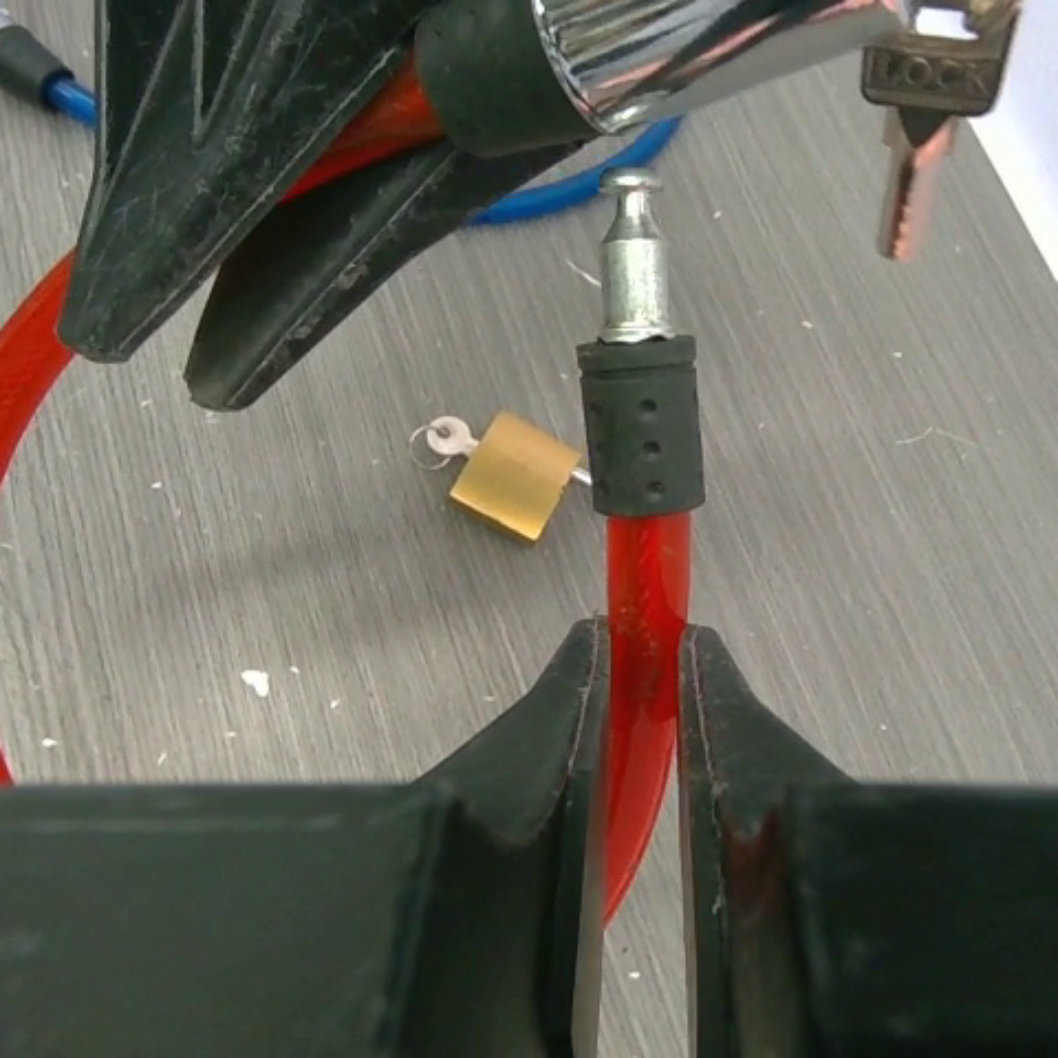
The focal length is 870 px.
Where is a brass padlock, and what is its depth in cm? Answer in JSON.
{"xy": [516, 474], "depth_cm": 35.1}
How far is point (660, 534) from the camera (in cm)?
13.0
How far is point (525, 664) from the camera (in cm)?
34.0
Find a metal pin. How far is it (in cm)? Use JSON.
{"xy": [633, 247], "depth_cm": 12.6}
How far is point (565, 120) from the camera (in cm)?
11.2
